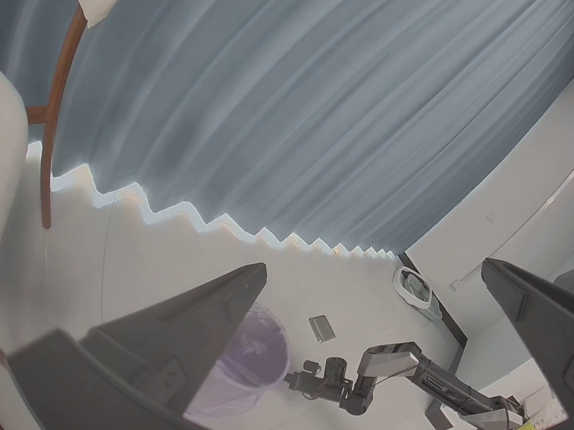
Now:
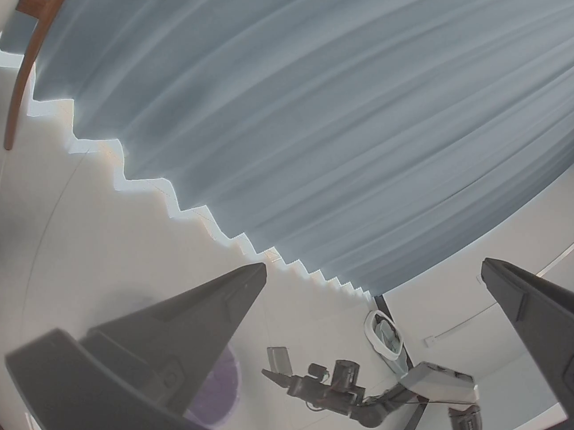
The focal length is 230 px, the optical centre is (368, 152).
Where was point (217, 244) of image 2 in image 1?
[244, 243]
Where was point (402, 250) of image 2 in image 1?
[409, 207]
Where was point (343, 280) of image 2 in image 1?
[365, 247]
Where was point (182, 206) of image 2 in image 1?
[206, 220]
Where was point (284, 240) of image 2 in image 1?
[300, 225]
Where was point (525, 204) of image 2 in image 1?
[521, 140]
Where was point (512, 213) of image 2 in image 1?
[509, 152]
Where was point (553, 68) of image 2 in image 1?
[512, 9]
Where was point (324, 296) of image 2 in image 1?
[351, 265]
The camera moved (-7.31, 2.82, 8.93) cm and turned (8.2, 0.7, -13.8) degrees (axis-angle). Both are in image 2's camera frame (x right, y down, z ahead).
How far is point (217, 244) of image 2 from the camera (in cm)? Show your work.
In image 1: (244, 243)
Lens distortion: too large to triangulate
Estimated depth ≈ 78.8 cm
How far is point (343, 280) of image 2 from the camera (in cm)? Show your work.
In image 1: (365, 247)
Lens distortion: too large to triangulate
Estimated depth ≈ 141.6 cm
